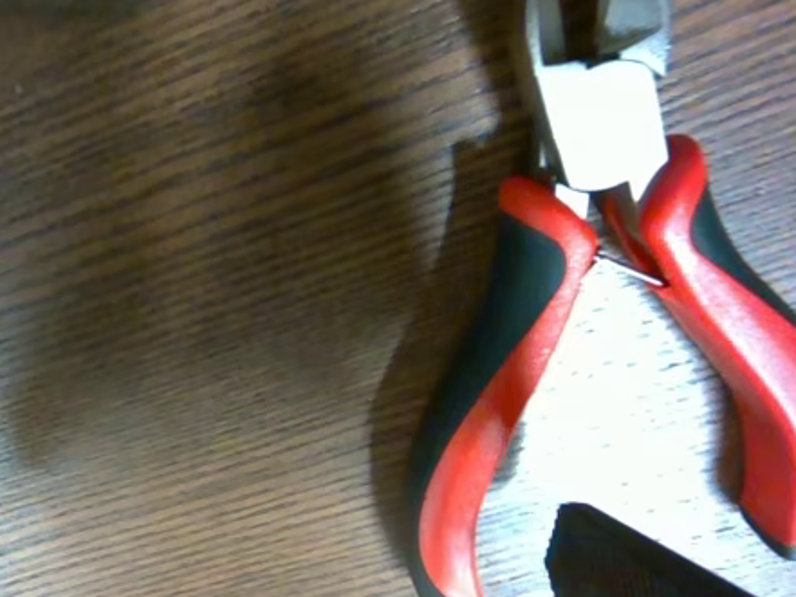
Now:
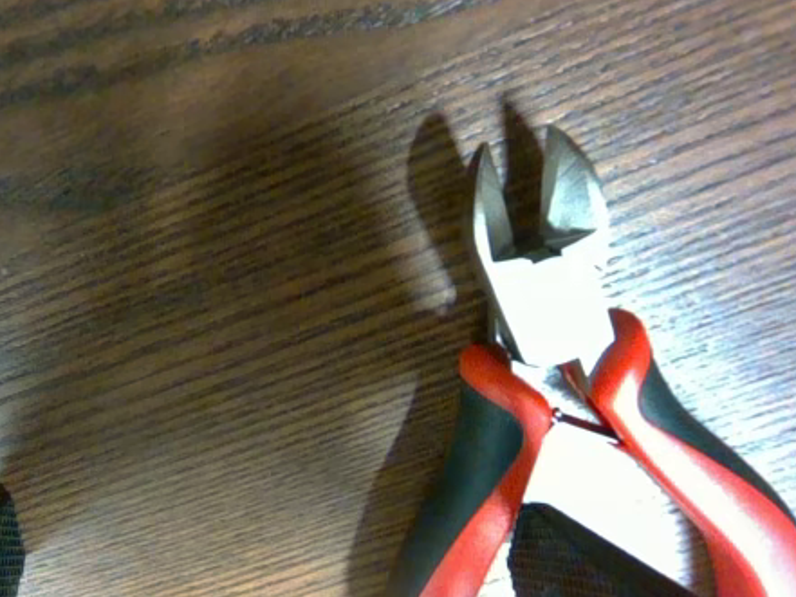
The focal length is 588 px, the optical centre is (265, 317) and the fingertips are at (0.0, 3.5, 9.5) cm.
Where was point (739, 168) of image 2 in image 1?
out of view
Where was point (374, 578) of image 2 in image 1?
[395, 444]
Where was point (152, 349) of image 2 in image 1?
[176, 181]
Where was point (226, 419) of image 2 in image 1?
[248, 263]
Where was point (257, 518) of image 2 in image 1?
[280, 375]
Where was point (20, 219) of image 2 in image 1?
[36, 27]
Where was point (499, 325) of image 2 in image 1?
[544, 149]
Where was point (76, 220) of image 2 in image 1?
[96, 31]
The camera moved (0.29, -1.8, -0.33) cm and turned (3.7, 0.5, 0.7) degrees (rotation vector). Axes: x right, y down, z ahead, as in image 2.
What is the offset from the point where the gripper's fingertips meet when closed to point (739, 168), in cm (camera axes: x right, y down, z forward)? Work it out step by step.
In image 1: out of view, so can't triangulate
Depth ≈ 7.8 cm
Right of the camera = (x − centre x) × depth ÷ focal length = (739 − 265) × 7.8 ÷ 588 = 6.3 cm
Down from the camera = (y − centre y) × depth ÷ focal length = (168 − 317) × 7.8 ÷ 588 = -2.0 cm
From the fingertips = (right, down, depth) − fingertips = (6.3, -2.0, 7.8) − (0.0, 3.5, 9.5) = (6.3, -5.5, -1.7) cm
Between the fingers? no
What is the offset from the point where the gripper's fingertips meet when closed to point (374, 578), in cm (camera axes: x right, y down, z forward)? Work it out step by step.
In image 1: (395, 444)
Lens distortion: small
Corrected for the turn = (395, 444) rotated by (-3.7, -0.5, -0.7) degrees = (393, 482)
Shift in y = 482 − 578 = -96 px
Pixels from centre = 482 − 317 = 165 px
Depth = (focal length × move down − pixels from centre × move ahead) ÷ shift = (588 × (-1.8) − 165 × (-0.33)) ÷ (-96) = (-1058.4 − (-54.45)) ÷ (-96) = -1003.95 ÷ (-96) = 10.5 cm
Right of the camera = (x − centre x) × depth ÷ focal length = (374 − 265) × 10.5 ÷ 588 = 1.9 cm
Down from the camera = (y − centre y) × depth ÷ focal length = (578 − 317) × 10.5 ÷ 588 = 4.7 cm
From the fingertips = (right, down, depth) − fingertips = (1.9, 4.7, 10.5) − (0.0, 3.5, 9.5) = (1.9, 1.2, 1.0) cm
Between the fingers? maybe
